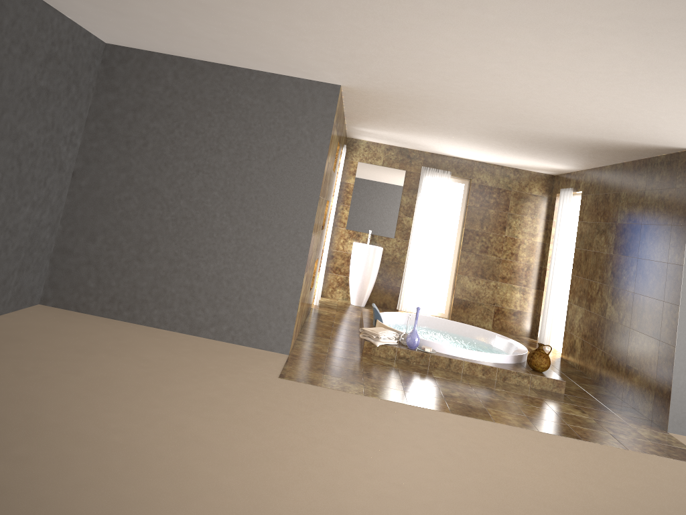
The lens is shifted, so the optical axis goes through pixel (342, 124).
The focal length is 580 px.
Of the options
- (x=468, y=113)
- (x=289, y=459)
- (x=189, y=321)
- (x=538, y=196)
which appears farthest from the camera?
(x=538, y=196)

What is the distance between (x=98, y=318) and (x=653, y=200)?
5.51 m

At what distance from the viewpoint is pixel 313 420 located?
146 inches

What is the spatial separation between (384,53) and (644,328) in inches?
155

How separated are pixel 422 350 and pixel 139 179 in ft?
10.6

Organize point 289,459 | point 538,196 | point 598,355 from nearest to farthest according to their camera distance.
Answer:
1. point 289,459
2. point 598,355
3. point 538,196

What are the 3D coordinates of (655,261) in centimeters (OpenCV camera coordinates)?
(307, 135, 569)

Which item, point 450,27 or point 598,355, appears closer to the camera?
point 450,27

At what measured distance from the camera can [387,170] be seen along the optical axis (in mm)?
9201

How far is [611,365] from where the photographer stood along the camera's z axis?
620 cm

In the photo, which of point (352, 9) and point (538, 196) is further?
point (538, 196)

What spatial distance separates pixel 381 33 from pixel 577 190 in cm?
551

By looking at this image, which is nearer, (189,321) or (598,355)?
(189,321)

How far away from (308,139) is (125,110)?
5.83 ft

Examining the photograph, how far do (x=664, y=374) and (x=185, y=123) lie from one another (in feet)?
16.2

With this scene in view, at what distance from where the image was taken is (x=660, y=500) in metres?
3.49

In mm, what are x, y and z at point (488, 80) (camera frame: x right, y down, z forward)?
(1099, -329, 4388)

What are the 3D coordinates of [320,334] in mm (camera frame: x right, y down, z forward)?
(-242, 2263, 6243)

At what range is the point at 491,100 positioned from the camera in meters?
4.98

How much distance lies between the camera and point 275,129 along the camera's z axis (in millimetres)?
5474

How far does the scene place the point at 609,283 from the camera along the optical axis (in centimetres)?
660

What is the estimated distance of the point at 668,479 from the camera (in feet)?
12.7

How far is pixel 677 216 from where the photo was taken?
5.45m
